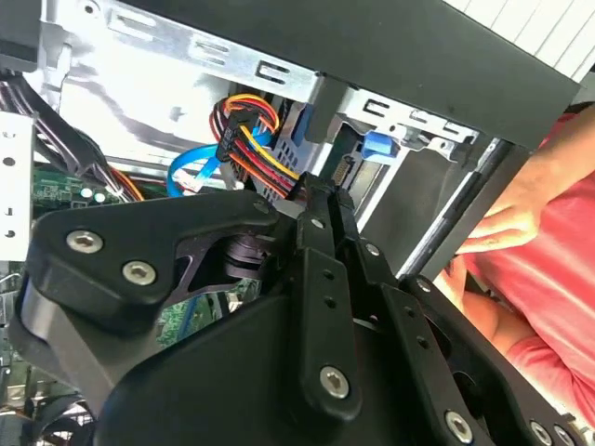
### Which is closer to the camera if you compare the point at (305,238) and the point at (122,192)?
the point at (305,238)

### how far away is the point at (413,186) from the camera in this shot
24.8 centimetres

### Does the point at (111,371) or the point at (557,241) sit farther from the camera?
the point at (557,241)

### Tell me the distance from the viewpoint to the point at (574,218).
58.9 centimetres

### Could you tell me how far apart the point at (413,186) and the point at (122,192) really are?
19.0 centimetres

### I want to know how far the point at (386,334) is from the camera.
8.9 centimetres

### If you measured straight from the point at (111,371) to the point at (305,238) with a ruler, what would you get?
6.2 centimetres

